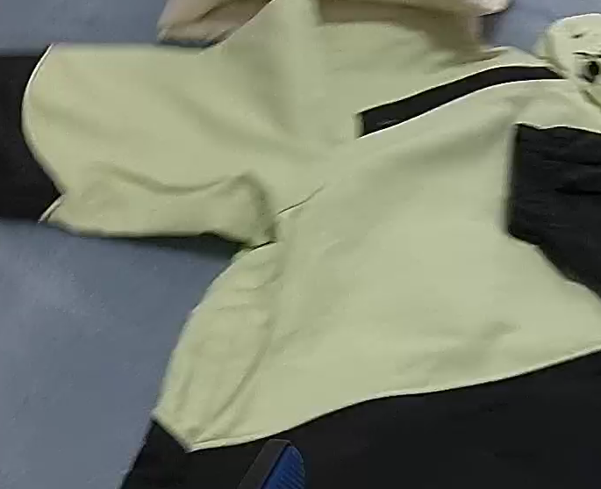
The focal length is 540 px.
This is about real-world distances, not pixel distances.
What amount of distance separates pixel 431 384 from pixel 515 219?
0.13m

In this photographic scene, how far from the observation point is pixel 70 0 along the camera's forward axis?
494mm

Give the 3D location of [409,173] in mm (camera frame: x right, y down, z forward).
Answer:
(66, -44, 329)

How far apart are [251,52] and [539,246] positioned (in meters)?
0.24

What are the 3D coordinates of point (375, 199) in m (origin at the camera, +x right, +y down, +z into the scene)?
(0.043, -0.026, 0.311)

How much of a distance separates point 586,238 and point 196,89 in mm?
293

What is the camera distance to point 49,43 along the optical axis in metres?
0.44

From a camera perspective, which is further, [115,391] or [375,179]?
[375,179]

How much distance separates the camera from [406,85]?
0.39m

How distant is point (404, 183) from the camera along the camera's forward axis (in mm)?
324

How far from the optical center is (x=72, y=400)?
231 millimetres

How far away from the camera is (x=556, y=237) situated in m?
0.31

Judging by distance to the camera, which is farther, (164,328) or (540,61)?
(540,61)

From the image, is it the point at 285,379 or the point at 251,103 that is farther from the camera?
the point at 251,103

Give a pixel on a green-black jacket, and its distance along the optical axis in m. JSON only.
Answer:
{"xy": [416, 243], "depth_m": 0.300}

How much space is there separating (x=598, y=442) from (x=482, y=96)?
10.36 inches

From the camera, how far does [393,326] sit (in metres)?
0.26

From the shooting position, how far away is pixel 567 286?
29.3 cm
